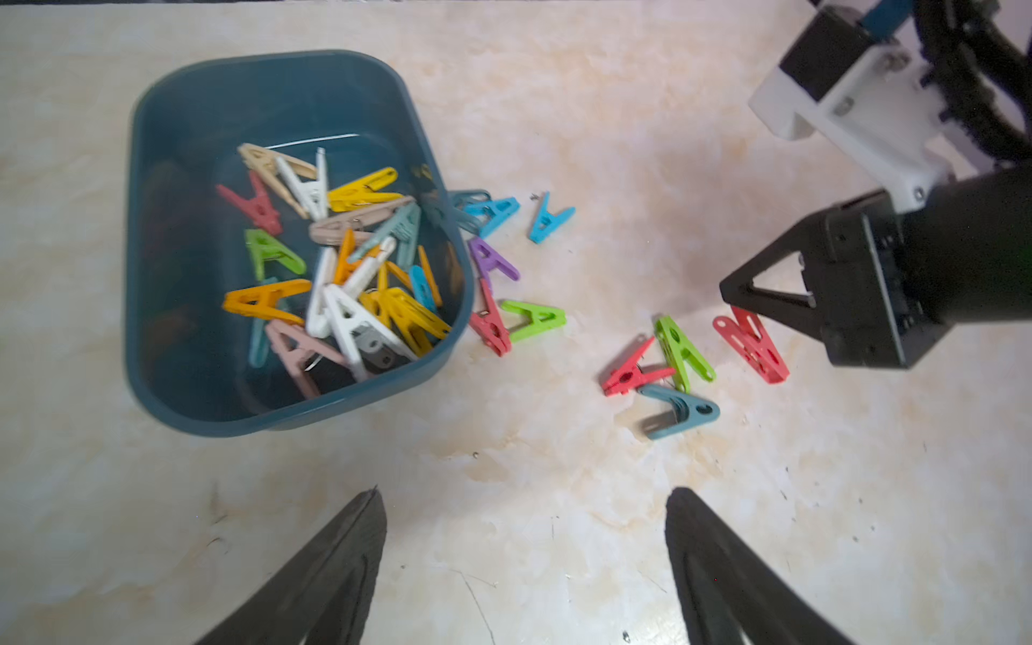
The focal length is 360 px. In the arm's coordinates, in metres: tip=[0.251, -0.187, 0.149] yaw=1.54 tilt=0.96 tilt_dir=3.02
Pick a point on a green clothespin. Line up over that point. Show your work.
Green clothespin: at (684, 352)
Going straight down, the gripper lands at: (486, 517)
Error right in the picture: about 0.145 m
Error up in the picture: about 0.104 m
Picture right, in the arm's axes = (cos(yaw), sin(yaw)) = (cos(1.54), sin(1.54)) = (0.031, 1.000)
Picture up, in the arm's axes = (-sin(yaw), cos(yaw)) = (-1.000, 0.031)
Move = error right * picture right + error up * picture up = 0.145 * (0.031, 1.000) + 0.104 * (-1.000, 0.031) = (-0.100, 0.148) m
Target = tip + move = (0.251, -0.187) + (-0.100, 0.148) = (0.151, -0.039) m
Length of the move = sqrt((-0.100)^2 + 0.148^2) = 0.179 m
Lined up before moving (within 0.02 m)? 0.179 >= 0.02, so no
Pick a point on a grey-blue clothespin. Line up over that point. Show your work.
Grey-blue clothespin: at (679, 413)
Going straight down, the gripper lands at: (486, 517)
Error right in the picture: about 0.131 m
Error up in the picture: about 0.060 m
Picture right, in the arm's axes = (cos(yaw), sin(yaw)) = (cos(1.54), sin(1.54)) = (0.031, 1.000)
Picture up, in the arm's axes = (-sin(yaw), cos(yaw)) = (-1.000, 0.031)
Move = error right * picture right + error up * picture up = 0.131 * (0.031, 1.000) + 0.060 * (-1.000, 0.031) = (-0.056, 0.133) m
Target = tip + move = (0.251, -0.187) + (-0.056, 0.133) = (0.195, -0.054) m
Length of the move = sqrt((-0.056)^2 + 0.133^2) = 0.144 m
Lined up before moving (within 0.02 m)? 0.144 >= 0.02, so no
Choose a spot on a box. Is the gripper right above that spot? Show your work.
Box: at (267, 63)
Going straight down, the gripper lands at: (486, 517)
Error right in the picture: about -0.172 m
Error up in the picture: about 0.267 m
Picture right, in the arm's axes = (cos(yaw), sin(yaw)) = (cos(1.54), sin(1.54)) = (0.031, 1.000)
Picture up, in the arm's axes = (-sin(yaw), cos(yaw)) = (-1.000, 0.031)
Move = error right * picture right + error up * picture up = -0.172 * (0.031, 1.000) + 0.267 * (-1.000, 0.031) = (-0.272, -0.164) m
Target = tip + move = (0.251, -0.187) + (-0.272, -0.164) = (-0.021, -0.351) m
Length of the move = sqrt((-0.272)^2 + (-0.164)^2) = 0.318 m
Lined up (within 0.02 m)? 0.318 >= 0.02, so no
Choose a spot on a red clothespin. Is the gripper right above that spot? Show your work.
Red clothespin: at (751, 345)
Going straight down, the gripper lands at: (486, 517)
Error right in the picture: about 0.196 m
Error up in the picture: about 0.108 m
Picture right, in the arm's axes = (cos(yaw), sin(yaw)) = (cos(1.54), sin(1.54)) = (0.031, 1.000)
Picture up, in the arm's axes = (-sin(yaw), cos(yaw)) = (-1.000, 0.031)
Move = error right * picture right + error up * picture up = 0.196 * (0.031, 1.000) + 0.108 * (-1.000, 0.031) = (-0.102, 0.199) m
Target = tip + move = (0.251, -0.187) + (-0.102, 0.199) = (0.149, 0.012) m
Length of the move = sqrt((-0.102)^2 + 0.199^2) = 0.224 m
Lined up (within 0.02 m)? 0.224 >= 0.02, so no
